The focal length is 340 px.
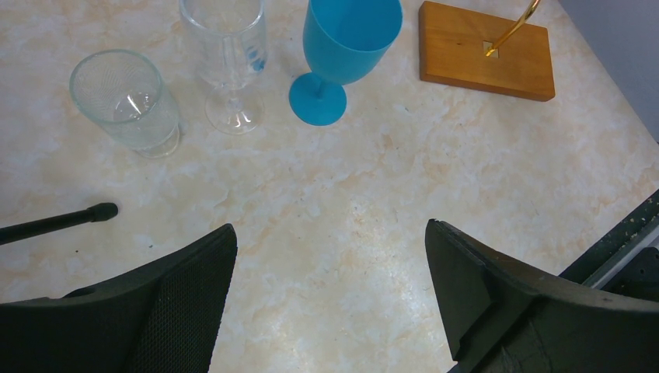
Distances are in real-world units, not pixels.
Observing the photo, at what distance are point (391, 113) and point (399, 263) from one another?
198mm

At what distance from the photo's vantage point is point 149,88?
1.038 ft

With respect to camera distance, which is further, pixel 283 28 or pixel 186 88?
pixel 283 28

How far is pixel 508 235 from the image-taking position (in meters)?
0.45

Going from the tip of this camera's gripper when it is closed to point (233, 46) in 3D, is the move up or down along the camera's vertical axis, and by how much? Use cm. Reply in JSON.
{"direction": "up", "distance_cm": 12.2}

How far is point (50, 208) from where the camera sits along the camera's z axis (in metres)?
0.34

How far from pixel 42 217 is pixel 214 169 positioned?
173mm

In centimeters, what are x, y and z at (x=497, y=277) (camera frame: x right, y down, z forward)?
(4.2, 2.3, 8.6)

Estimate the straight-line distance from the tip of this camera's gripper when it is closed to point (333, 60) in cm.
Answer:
18.6

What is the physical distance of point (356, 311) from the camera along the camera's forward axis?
38.7 centimetres

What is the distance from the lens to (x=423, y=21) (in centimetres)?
48.0

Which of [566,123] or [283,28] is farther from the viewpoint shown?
[566,123]

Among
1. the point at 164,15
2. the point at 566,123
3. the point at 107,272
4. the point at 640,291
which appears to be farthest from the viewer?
the point at 566,123

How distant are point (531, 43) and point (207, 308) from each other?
1.934ft

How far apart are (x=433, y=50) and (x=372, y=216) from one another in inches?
9.81

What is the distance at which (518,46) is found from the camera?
505 mm

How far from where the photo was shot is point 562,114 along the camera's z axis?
0.52 meters

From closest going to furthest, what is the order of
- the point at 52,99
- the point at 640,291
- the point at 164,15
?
the point at 52,99
the point at 164,15
the point at 640,291

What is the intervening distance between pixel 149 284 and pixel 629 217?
2.174ft

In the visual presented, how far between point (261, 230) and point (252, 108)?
0.15 metres

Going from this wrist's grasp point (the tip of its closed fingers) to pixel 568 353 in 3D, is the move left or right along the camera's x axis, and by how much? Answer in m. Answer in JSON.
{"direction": "right", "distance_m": 0.044}

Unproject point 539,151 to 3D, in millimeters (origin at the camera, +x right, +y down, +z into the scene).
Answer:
(305, -53, 496)

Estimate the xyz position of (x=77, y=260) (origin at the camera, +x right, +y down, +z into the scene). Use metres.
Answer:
(-0.260, 0.075, 0.336)

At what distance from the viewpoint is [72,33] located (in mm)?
383

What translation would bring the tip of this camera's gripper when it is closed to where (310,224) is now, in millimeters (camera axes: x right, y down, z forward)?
(-29, 25, 247)

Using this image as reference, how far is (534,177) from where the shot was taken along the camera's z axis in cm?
48.4

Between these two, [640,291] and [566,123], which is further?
[566,123]
